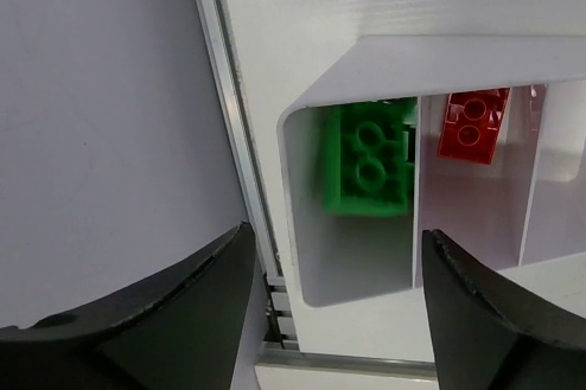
If the gripper ignored the item closer to the image's top edge, which of the red lego near column 473, row 115 or the green block near column 369, row 177 would it pick?
The green block
Using pixel coordinates with the origin at the top-left corner, does the green block near column 369, row 177 have a smaller x value than the red lego near column 473, row 115?
Yes
Seen from the camera, to align the gripper with the red lego near column 473, row 115, should I move the red lego near column 473, row 115 left or right?
Left
Moving your eyes downward from the top of the picture, which do you hit first: the red lego near column 473, row 115 or the green block near column 369, row 177?
The red lego
